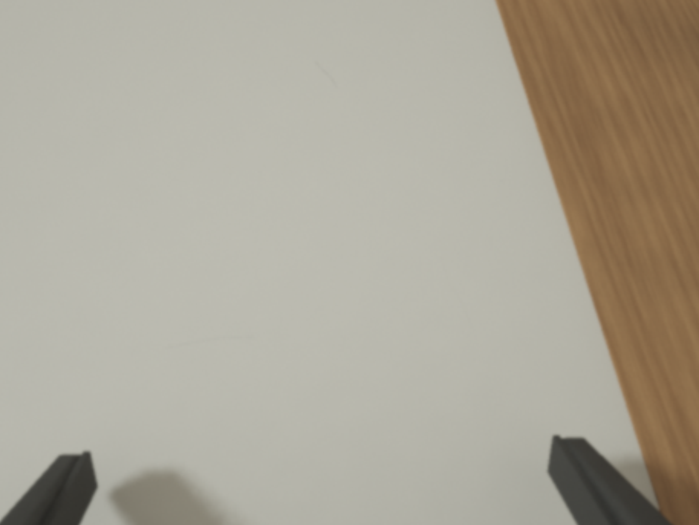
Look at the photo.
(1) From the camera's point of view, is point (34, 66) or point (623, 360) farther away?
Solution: Point (34, 66).
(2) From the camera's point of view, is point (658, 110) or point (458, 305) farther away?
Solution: Point (658, 110).
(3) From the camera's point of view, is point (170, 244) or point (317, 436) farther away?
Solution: Point (170, 244).
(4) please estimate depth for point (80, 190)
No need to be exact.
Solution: 18 cm.
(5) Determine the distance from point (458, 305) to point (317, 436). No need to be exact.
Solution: 5 cm.
